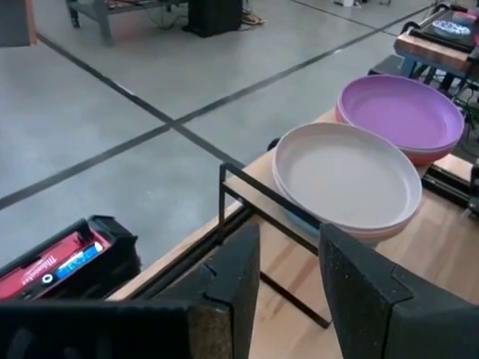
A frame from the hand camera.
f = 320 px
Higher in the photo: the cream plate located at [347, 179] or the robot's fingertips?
The cream plate located at [347, 179]
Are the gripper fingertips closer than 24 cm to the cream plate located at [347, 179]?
Nope
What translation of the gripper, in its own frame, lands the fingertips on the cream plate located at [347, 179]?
Right 9.6 cm, down 8.4 cm, forward 29.7 cm
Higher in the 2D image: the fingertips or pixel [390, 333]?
The fingertips
